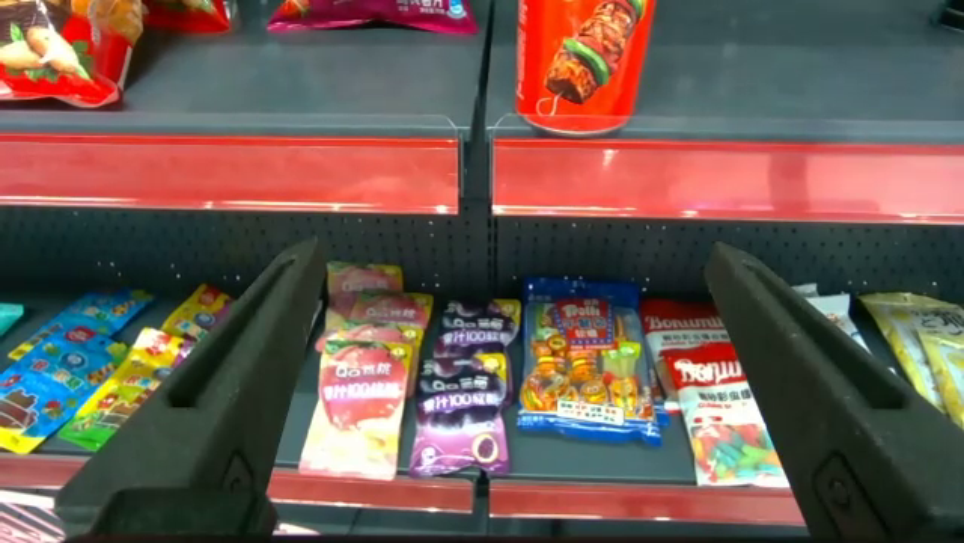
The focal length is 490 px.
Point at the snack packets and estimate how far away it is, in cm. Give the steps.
Position in the image: (588, 362)
Opposite edges: (525, 357), (647, 364)
Apparent span = √((647 − 525)² + (364 − 357)²) = 122 px
True span ≈ 15.1 cm
Depth = focal length × true span ÷ apparent span = 490 × 15.1 ÷ 122 = 60.6 cm
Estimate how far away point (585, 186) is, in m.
0.253
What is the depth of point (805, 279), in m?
0.721
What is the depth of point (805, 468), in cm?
9.0
